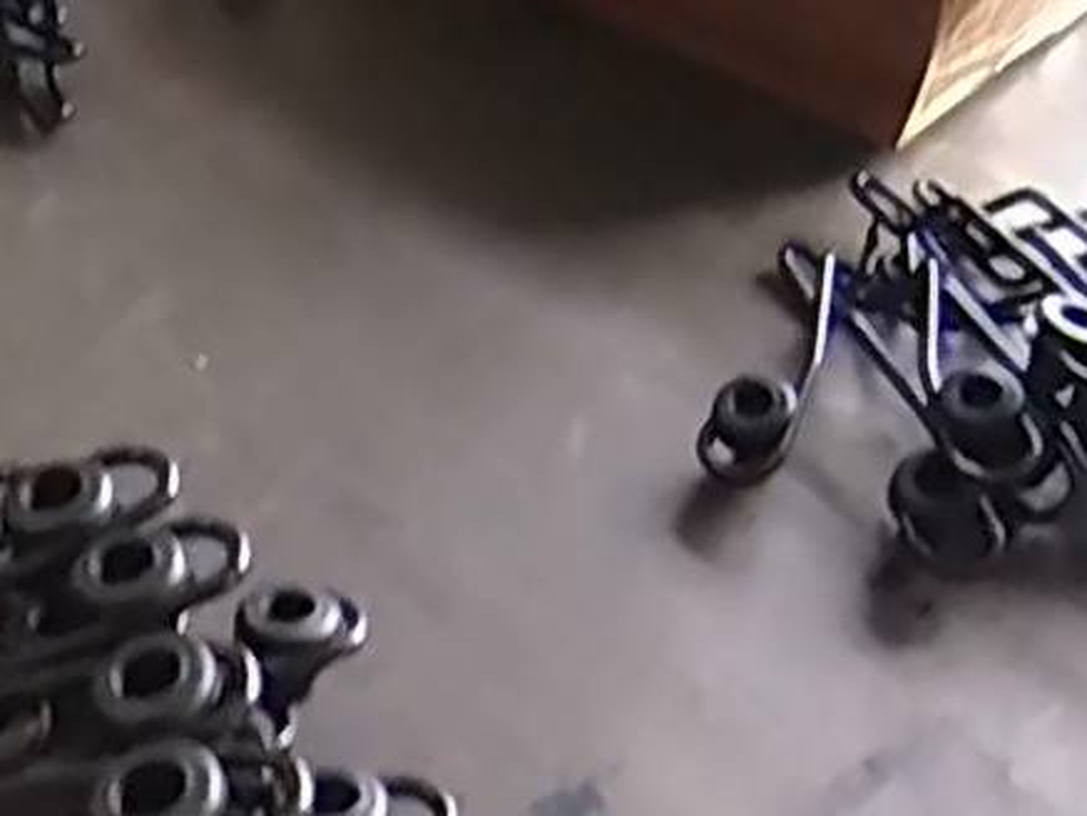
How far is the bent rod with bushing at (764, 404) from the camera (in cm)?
63.0
